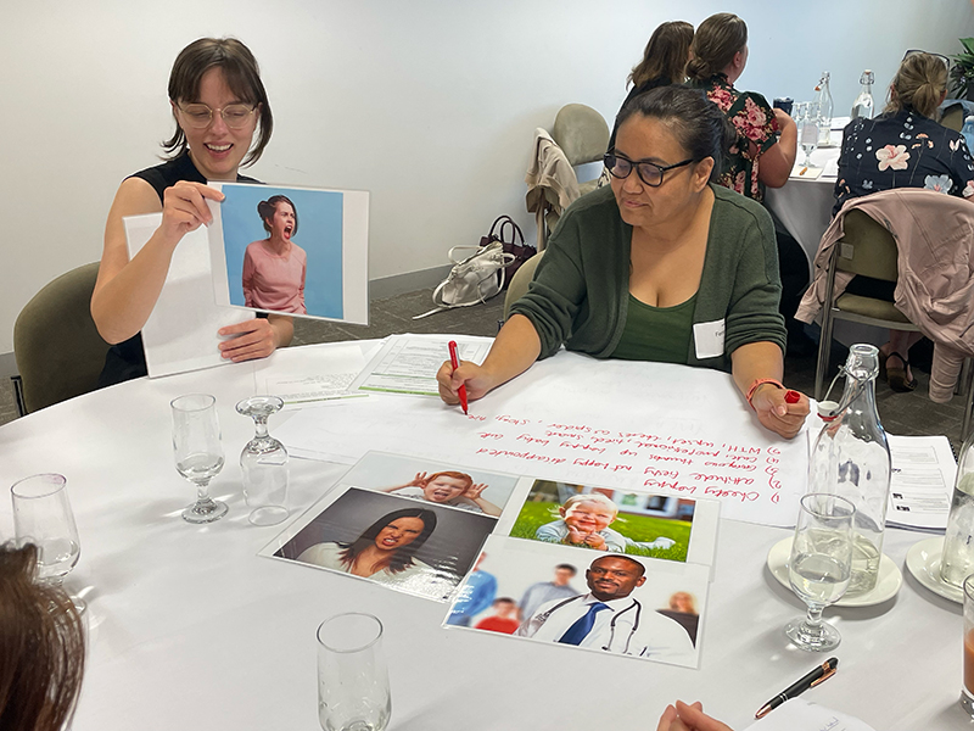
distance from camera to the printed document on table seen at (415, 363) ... 192.7 cm.
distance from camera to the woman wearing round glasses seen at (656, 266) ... 198.1 cm.
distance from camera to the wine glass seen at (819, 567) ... 124.3 cm.
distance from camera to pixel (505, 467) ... 156.7 cm.
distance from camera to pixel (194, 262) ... 183.9 cm.
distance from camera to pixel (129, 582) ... 135.3 cm.
